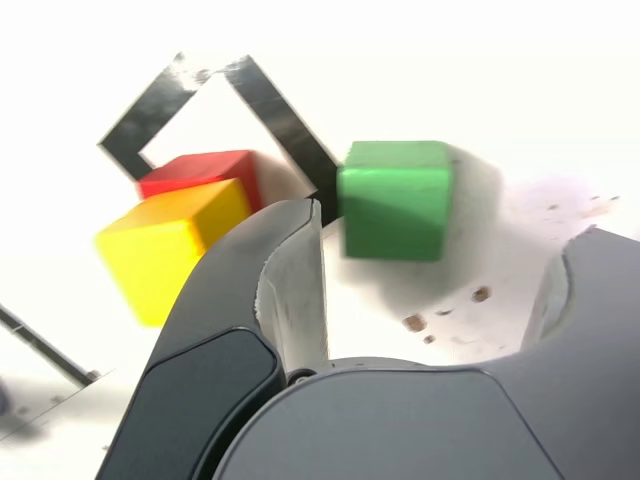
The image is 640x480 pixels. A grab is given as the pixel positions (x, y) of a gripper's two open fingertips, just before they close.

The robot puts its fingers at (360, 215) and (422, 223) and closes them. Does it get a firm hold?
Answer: No

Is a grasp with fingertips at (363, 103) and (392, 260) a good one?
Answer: Yes

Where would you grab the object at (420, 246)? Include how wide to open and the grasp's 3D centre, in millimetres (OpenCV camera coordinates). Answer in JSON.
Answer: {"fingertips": [[325, 187], [466, 192]], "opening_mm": 62, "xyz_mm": [34, -23, 174]}

